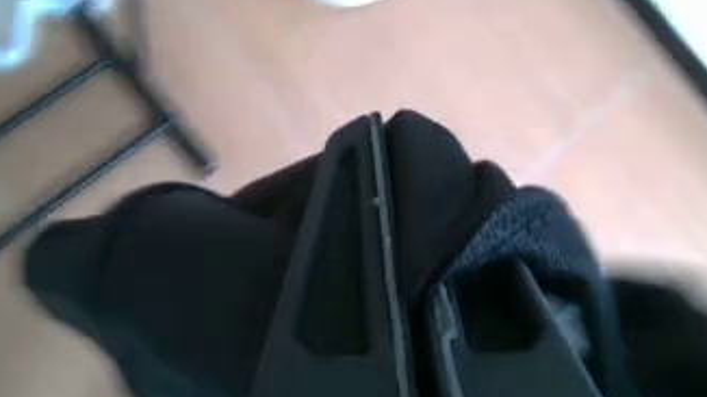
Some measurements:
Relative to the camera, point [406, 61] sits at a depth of 147.7 cm.
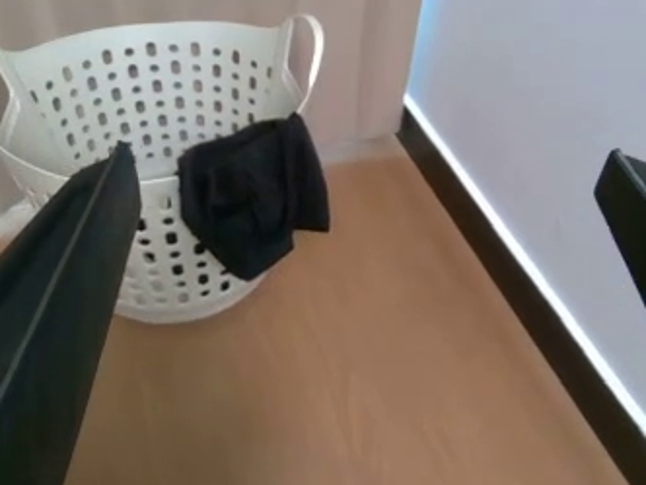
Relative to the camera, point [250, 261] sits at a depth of 76.6 cm.
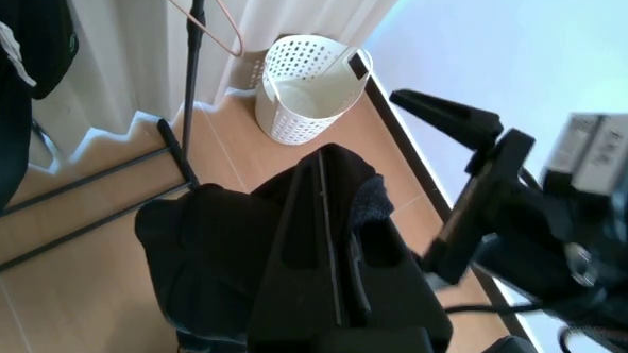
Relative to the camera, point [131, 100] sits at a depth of 118.2 cm.
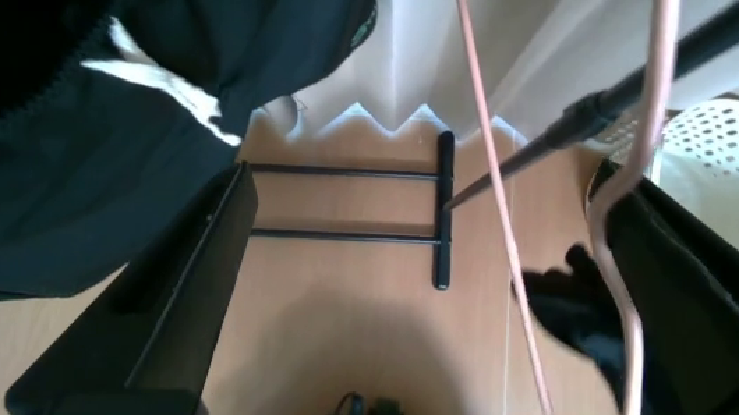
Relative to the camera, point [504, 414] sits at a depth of 111.8 cm.
